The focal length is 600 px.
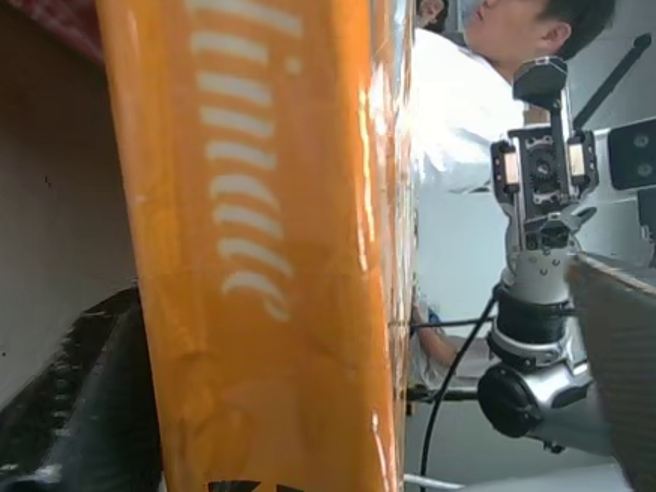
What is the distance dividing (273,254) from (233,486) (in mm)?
29

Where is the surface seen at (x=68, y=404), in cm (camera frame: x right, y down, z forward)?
(-2.8, 1.7, 6.2)

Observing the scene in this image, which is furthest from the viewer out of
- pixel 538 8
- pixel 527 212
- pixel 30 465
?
pixel 538 8

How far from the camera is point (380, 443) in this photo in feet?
0.22

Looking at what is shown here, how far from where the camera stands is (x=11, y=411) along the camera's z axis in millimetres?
62

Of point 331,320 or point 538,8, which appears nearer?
point 331,320

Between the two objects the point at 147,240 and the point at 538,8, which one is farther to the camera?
the point at 538,8

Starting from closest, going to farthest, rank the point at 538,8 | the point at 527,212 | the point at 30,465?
the point at 30,465, the point at 527,212, the point at 538,8

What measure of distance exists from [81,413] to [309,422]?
0.080 feet

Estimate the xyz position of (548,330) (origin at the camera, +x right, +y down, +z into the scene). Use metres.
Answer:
(0.159, 0.062, 0.427)

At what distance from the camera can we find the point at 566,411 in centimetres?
44.4

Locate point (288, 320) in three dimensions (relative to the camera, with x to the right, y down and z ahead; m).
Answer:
(-0.004, 0.008, 0.063)

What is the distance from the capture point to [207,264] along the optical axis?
0.203 feet

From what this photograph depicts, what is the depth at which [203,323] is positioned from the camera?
0.06 m

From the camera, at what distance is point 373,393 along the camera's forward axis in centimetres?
6.4

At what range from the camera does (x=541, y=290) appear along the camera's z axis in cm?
41.5

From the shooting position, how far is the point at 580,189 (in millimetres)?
333

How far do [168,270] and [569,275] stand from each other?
0.07 metres

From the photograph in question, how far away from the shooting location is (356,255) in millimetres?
61

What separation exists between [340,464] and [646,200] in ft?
1.00

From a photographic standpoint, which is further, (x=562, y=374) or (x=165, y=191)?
(x=562, y=374)
